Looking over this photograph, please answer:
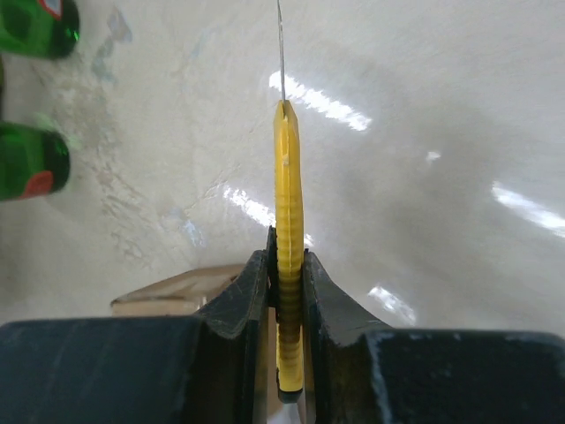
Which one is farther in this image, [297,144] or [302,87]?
[302,87]

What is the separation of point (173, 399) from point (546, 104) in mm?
201

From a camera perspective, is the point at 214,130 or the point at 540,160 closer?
the point at 540,160

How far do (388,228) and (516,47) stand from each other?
10.9 cm

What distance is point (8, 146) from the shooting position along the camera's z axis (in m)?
0.269

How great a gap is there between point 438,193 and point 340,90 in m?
0.082

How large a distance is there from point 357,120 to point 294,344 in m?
0.134

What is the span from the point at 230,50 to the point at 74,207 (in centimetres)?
21.1

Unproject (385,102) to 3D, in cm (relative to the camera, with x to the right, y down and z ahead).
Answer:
(5.4, -6.5, 19.5)

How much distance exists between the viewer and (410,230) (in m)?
0.198

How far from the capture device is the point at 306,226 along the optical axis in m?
0.225

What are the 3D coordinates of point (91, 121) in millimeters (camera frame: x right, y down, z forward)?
(-172, -83, 299)

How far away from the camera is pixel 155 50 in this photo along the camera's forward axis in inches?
10.21

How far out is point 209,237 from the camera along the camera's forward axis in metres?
0.259

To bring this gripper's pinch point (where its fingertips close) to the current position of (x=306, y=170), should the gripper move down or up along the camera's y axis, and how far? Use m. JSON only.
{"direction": "up", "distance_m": 0.048}

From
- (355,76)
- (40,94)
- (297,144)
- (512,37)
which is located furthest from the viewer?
(40,94)

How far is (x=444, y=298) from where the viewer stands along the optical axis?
0.194m

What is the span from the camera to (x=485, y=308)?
7.33 inches

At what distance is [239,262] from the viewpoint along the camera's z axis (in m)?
0.250

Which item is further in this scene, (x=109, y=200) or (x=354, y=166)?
(x=109, y=200)

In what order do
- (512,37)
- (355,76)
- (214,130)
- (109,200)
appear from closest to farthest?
(512,37), (355,76), (214,130), (109,200)

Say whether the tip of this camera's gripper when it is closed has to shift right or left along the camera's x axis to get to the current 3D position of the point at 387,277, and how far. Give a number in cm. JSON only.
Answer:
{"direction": "right", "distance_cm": 6.0}

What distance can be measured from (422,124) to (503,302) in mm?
104

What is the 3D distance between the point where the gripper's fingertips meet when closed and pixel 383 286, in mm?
86

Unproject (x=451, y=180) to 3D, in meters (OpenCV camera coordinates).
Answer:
(0.087, -0.020, 0.186)

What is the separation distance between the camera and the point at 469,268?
18.7 centimetres

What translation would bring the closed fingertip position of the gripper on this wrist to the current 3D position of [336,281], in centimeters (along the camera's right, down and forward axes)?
(3.1, 2.3, 7.1)
